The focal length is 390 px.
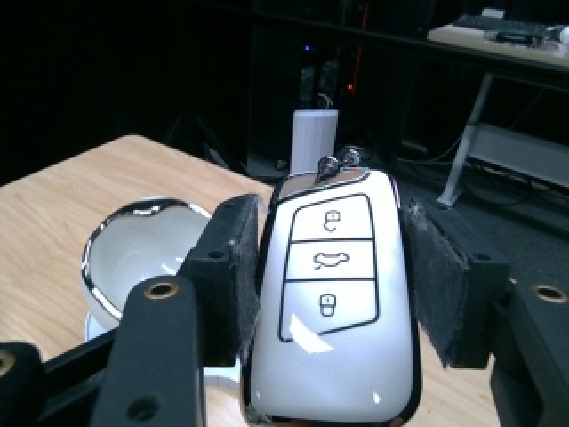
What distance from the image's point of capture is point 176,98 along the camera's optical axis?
5.173ft

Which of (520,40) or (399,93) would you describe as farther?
(399,93)

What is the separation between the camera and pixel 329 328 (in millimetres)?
84

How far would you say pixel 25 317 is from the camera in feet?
1.324

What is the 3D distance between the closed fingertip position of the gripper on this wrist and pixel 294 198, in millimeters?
16

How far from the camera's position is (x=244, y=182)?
2.017ft

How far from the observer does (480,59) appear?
34.92 inches

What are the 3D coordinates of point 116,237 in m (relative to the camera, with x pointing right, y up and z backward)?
(-0.149, -0.021, -0.350)

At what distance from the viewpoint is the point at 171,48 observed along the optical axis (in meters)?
1.497

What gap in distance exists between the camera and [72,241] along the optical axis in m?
0.499

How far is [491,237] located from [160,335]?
65.90 inches

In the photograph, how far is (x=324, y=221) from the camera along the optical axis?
10.3 centimetres

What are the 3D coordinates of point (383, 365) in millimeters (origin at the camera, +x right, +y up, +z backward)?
(20, -31, -79)

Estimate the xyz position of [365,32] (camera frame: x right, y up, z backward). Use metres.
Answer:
(0.215, 0.478, -1.012)

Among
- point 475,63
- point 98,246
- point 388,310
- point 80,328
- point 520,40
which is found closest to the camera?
point 388,310

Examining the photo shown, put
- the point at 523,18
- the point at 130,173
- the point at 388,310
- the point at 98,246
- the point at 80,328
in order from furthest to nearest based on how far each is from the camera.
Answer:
the point at 523,18 > the point at 130,173 > the point at 80,328 > the point at 98,246 > the point at 388,310

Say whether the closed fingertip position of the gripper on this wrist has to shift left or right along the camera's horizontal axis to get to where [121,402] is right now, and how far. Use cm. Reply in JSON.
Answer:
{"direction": "left", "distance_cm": 3.3}

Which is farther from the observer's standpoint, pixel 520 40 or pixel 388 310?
pixel 520 40

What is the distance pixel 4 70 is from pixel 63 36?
0.684ft

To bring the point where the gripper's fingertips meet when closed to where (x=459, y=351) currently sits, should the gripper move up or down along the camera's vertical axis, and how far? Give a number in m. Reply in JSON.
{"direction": "down", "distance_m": 0.021}

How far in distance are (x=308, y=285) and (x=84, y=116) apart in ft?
5.200

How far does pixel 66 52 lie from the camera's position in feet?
4.276

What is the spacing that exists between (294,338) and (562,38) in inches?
50.71

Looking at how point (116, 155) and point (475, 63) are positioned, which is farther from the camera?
point (475, 63)

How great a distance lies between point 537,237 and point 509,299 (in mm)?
1742

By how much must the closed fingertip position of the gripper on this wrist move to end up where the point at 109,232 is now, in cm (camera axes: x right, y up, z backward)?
(-16.6, -1.0, -23.2)

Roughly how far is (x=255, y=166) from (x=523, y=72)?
0.986m
